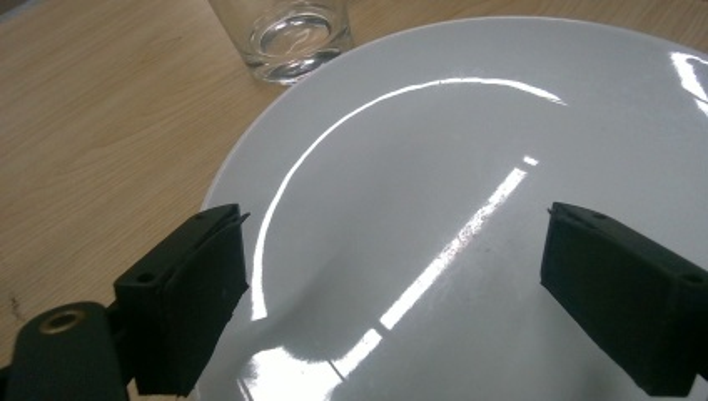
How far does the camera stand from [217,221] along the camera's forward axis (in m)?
0.082

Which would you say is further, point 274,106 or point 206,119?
point 206,119

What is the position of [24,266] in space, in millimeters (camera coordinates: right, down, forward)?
(-150, 31, 164)

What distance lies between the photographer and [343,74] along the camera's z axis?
0.532 feet

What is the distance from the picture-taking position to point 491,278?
0.116 meters

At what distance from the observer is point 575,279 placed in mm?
82

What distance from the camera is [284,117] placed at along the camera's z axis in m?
0.154

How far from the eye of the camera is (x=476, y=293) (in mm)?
115

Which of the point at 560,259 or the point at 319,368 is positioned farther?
the point at 319,368

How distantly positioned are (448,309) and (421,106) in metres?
0.088

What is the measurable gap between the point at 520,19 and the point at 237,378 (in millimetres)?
175

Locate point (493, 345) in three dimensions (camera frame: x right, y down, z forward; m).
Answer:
(0.041, 0.043, 0.106)

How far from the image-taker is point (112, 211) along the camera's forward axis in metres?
0.172

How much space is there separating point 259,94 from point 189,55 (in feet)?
0.242

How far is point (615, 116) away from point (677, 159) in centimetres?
2.5

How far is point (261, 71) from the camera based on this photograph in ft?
0.632

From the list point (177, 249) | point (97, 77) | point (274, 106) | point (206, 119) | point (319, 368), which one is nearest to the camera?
point (177, 249)
